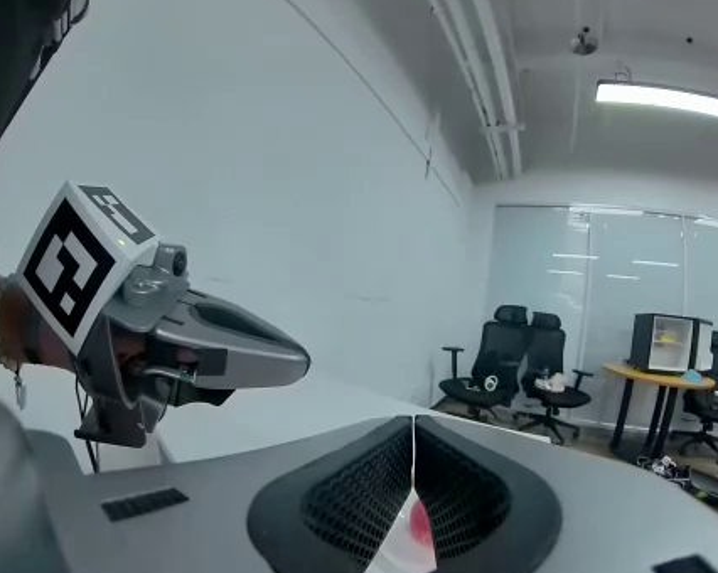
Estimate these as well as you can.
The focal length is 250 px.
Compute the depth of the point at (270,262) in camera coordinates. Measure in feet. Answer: 2.9 feet
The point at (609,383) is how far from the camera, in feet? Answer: 5.2 feet
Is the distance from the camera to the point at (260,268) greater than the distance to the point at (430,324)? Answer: no
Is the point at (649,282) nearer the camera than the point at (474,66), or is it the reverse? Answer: the point at (474,66)
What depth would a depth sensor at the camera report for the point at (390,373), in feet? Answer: 5.1 feet
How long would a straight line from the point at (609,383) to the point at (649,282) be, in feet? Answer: 3.6 feet
